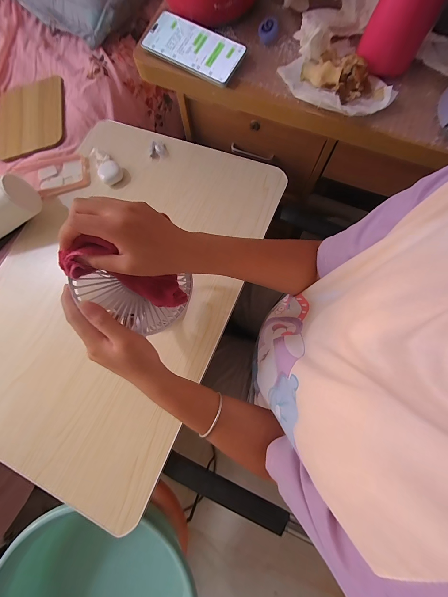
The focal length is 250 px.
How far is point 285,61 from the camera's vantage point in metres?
0.396

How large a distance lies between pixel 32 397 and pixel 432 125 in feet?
2.576

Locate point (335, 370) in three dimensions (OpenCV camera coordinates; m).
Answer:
(0.118, 0.076, 0.260)

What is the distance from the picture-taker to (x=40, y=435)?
0.425 m

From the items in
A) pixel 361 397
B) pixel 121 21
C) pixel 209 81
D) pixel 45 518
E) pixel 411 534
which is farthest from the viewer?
pixel 121 21

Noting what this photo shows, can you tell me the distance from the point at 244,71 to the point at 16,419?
2.247 feet

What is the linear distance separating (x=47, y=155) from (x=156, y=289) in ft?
1.683

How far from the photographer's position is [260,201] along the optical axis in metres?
0.522

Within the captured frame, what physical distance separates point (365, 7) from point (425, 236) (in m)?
0.449

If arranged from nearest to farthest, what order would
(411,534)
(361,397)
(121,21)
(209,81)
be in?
(411,534)
(361,397)
(209,81)
(121,21)

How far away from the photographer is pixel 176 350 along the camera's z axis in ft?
1.421

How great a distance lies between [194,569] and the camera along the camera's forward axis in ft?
2.840

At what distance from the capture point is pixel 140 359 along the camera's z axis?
292 millimetres

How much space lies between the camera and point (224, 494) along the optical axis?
399mm

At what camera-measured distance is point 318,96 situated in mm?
357

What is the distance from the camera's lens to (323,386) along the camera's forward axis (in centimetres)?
25.6

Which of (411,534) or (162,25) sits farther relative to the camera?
(162,25)

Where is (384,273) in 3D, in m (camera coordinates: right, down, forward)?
(0.169, -0.026, 0.258)

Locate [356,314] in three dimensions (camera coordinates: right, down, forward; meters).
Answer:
(0.146, 0.018, 0.272)

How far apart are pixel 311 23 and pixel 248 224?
0.309 m

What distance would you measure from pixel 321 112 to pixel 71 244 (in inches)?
15.33

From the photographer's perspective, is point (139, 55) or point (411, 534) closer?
point (411, 534)

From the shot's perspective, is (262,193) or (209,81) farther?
(262,193)
